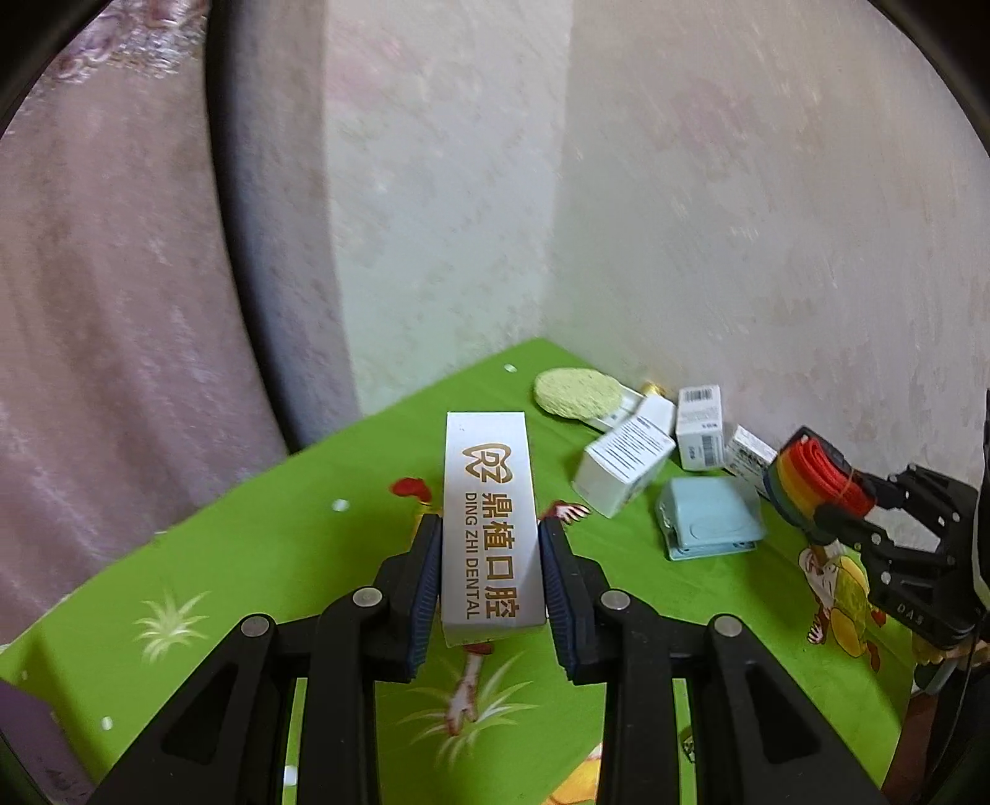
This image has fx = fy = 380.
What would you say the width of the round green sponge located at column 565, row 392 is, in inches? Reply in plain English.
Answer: For the round green sponge located at column 565, row 392, the width is 3.1 in.
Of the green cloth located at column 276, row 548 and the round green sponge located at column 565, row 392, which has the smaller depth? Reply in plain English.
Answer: For the green cloth located at column 276, row 548 versus the round green sponge located at column 565, row 392, closer to the camera is the green cloth.
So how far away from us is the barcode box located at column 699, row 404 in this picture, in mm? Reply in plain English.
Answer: The estimated depth of the barcode box located at column 699, row 404 from the camera is 289 mm.
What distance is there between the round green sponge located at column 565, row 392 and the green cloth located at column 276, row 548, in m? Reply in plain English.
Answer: The round green sponge located at column 565, row 392 and the green cloth located at column 276, row 548 are 0.259 m apart.
